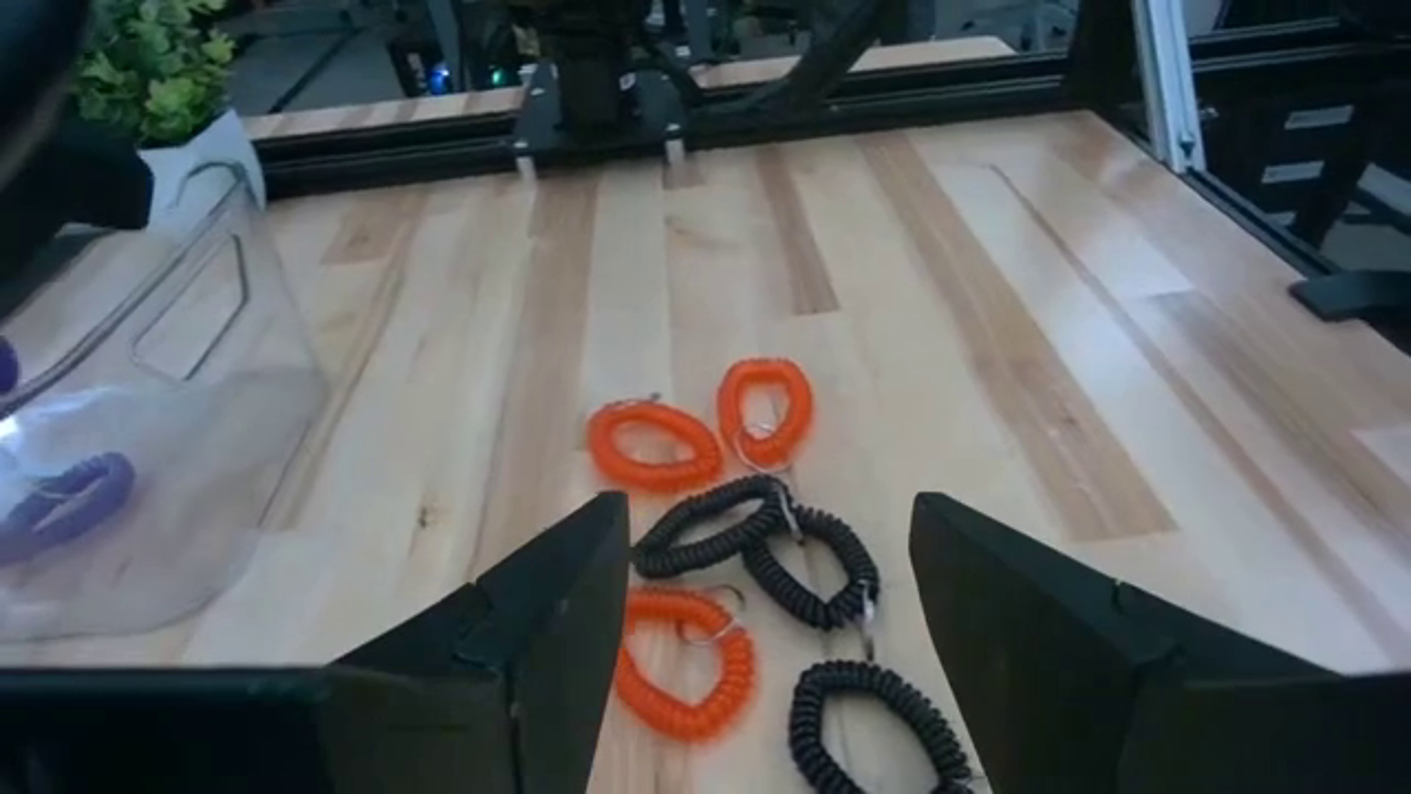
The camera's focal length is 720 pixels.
width of the orange keychain at column 664, row 477 in centimetres?
Approximately 5.4 cm.
At what distance from the camera does the orange keychain at column 664, row 477 appear in centimetres?
The camera is 29.0 cm from the orange keychain at column 664, row 477.
The orange-red spring keychain at column 693, row 724 is how far from the camera in centimetres?
It's 21.4 cm away.
